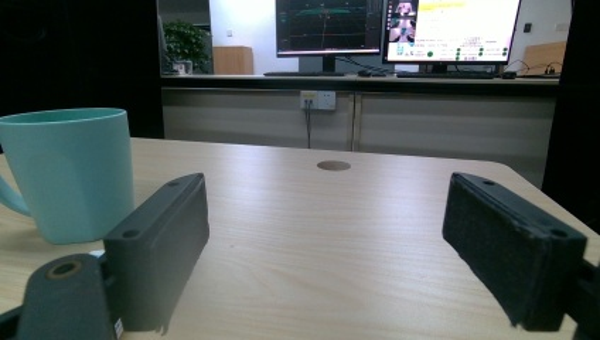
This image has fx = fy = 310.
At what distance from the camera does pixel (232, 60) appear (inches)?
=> 101.9
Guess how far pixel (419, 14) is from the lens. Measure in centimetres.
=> 152.1
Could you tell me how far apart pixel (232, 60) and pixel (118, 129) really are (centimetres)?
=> 254.1
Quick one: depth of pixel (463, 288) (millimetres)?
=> 199
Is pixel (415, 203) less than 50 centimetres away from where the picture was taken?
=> Yes.
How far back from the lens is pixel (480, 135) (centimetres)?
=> 137.5
